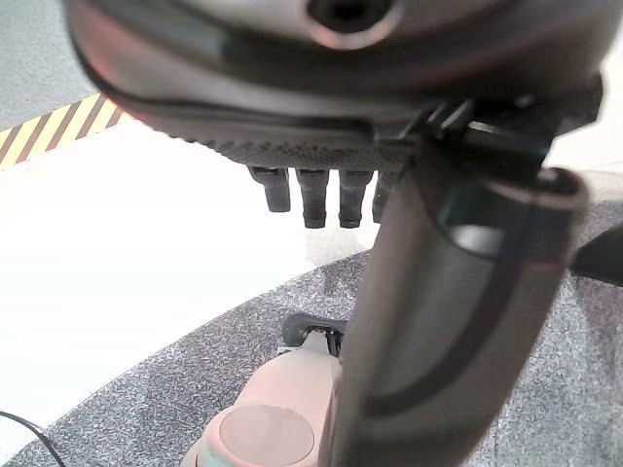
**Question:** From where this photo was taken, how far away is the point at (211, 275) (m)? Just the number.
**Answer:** 0.519

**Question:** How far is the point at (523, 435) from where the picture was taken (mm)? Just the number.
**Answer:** 492

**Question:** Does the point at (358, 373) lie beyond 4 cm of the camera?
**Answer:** yes

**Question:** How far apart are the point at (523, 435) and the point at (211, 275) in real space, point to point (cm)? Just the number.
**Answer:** 59.6

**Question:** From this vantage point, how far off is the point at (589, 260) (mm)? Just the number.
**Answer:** 503

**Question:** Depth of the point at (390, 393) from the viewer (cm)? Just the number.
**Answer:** 6.8

